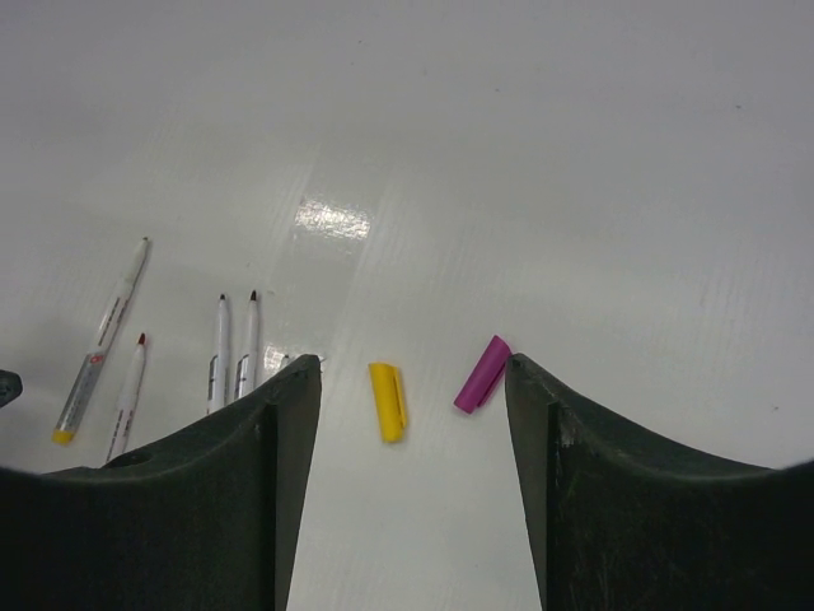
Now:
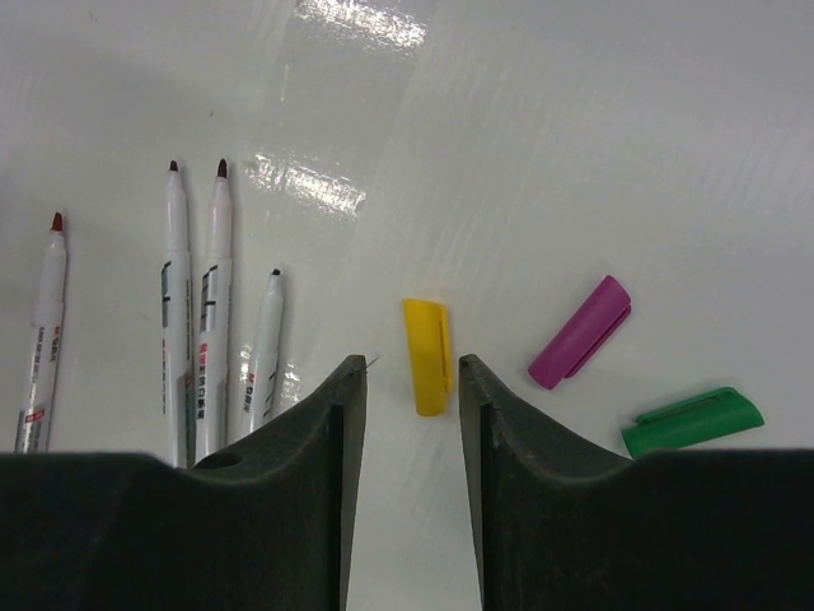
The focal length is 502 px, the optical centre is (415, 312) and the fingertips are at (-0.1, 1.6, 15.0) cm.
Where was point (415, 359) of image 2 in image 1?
[378, 401]
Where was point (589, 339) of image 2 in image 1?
[489, 376]
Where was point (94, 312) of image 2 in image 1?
[159, 399]
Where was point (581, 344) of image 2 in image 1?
[485, 381]
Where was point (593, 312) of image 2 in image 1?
[489, 359]
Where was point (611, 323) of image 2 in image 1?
[501, 365]
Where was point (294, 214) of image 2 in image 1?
[298, 322]
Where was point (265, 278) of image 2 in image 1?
[278, 361]
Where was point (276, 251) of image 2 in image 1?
[286, 345]
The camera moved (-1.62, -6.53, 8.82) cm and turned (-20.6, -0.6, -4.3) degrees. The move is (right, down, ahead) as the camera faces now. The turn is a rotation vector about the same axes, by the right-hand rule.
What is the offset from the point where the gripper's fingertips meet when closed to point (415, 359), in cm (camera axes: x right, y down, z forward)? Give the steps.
Match in image 1: (378, 401)
Lens distortion: small
With the camera's turn undone = (378, 401) rotated by (20.6, 0.6, 4.3) degrees = (384, 216)
Parallax in y = 216 − 359 = -143 px
Pixels from centre = 216 − 312 = -96 px
Depth = (focal length × move down − pixels from centre × move ahead) ÷ parallax = (502 × (-6.53) − (-96) × 8.82) ÷ (-143) = (-3278.06 − (-846.72)) ÷ (-143) = -2431.34 ÷ (-143) = 17.0 cm
Right of the camera = (x − centre x) × depth ÷ focal length = (415 − 415) × 17.0 ÷ 502 = 0.0 cm
Down from the camera = (y − centre y) × depth ÷ focal length = (359 − 312) × 17.0 ÷ 502 = 1.6 cm
Offset = (right, down, depth) − fingertips = (0.0, 1.6, 17.0) − (-0.1, 1.6, 15.0) = (0.1, 0.0, 2.0) cm
Between the fingers? maybe
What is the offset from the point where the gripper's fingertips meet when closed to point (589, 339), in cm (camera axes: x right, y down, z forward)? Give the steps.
Match in image 1: (489, 376)
Lens distortion: small
With the camera's turn undone = (489, 376) rotated by (20.6, 0.6, 4.3) degrees = (498, 199)
Parallax in y = 199 − 339 = -140 px
Pixels from centre = 199 − 312 = -113 px
Depth = (focal length × move down − pixels from centre × move ahead) ÷ parallax = (502 × (-6.53) − (-113) × 8.82) ÷ (-140) = (-3278.06 − (-996.66)) ÷ (-140) = -2281.4 ÷ (-140) = 16.3 cm
Right of the camera = (x − centre x) × depth ÷ focal length = (589 − 415) × 16.3 ÷ 502 = 5.6 cm
Down from the camera = (y − centre y) × depth ÷ focal length = (339 − 312) × 16.3 ÷ 502 = 0.9 cm
Offset = (right, down, depth) − fingertips = (5.6, 0.9, 16.3) − (-0.1, 1.6, 15.0) = (5.7, -0.7, 1.3) cm
Between the fingers? no
